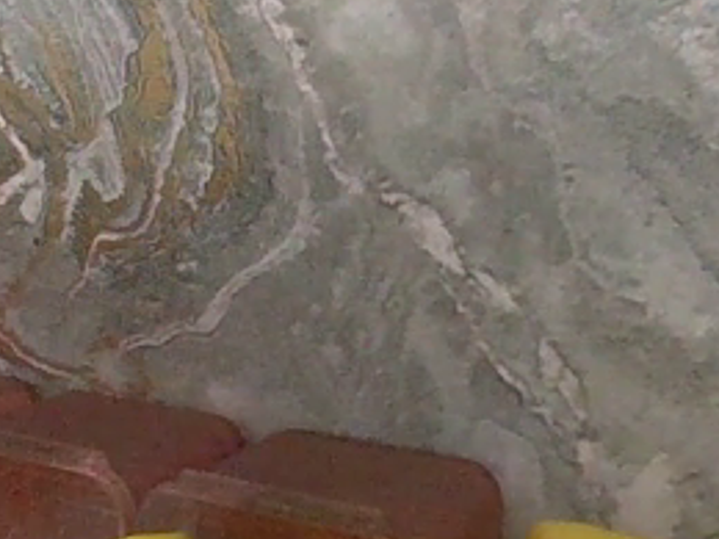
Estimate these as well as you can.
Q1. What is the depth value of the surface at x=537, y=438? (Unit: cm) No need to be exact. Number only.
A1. 10

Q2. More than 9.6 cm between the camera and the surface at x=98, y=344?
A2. yes

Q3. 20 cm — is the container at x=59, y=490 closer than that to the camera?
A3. yes

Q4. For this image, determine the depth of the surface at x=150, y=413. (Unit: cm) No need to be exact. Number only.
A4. 12

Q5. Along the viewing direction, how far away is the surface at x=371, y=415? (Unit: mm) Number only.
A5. 112

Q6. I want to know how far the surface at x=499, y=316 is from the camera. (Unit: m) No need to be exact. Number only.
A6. 0.10

